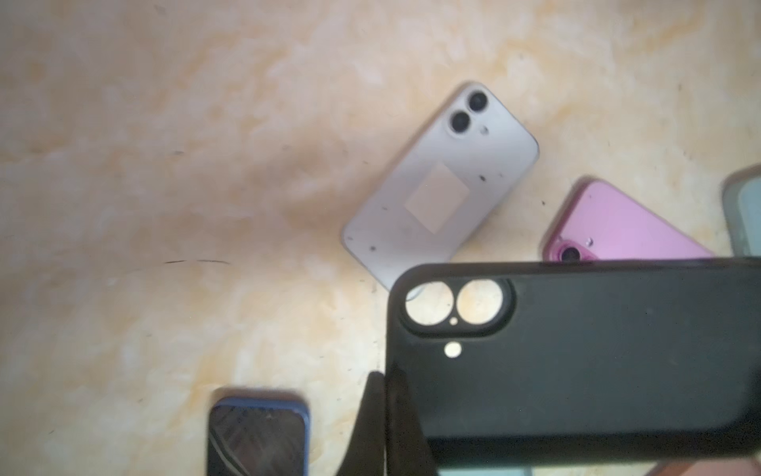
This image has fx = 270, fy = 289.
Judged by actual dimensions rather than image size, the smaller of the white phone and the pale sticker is the pale sticker.
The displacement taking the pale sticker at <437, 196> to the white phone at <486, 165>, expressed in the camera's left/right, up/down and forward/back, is 0.034 meters to the right, 0.021 meters up and 0.001 meters back.
